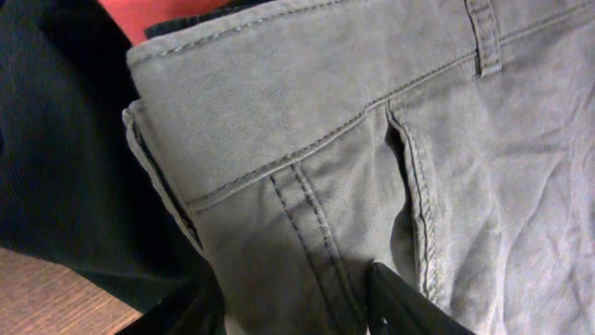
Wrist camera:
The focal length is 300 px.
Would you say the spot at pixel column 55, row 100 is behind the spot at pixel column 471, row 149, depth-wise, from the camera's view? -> no
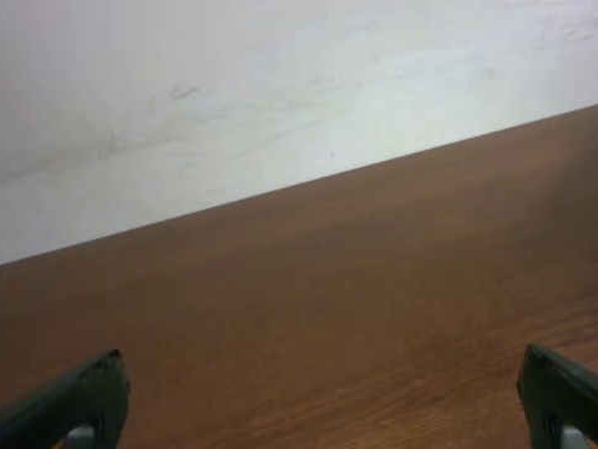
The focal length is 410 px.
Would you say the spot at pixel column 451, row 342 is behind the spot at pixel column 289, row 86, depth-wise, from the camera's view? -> no
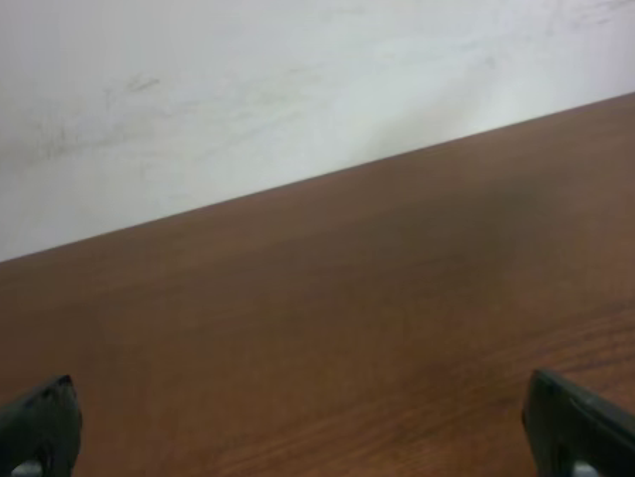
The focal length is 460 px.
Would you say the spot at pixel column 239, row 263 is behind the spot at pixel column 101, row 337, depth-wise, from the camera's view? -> yes
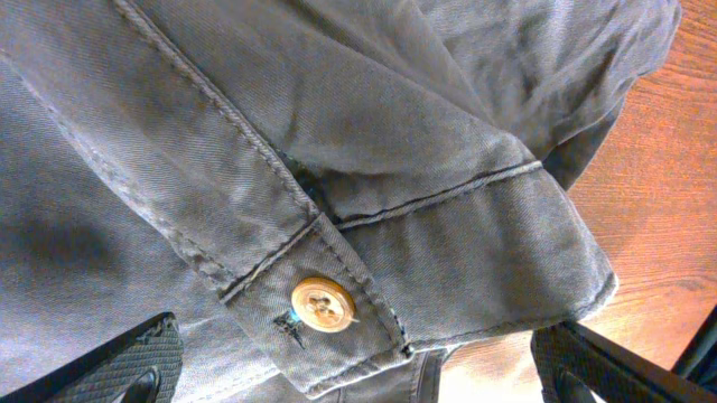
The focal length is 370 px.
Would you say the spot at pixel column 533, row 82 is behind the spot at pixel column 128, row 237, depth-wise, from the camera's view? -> yes
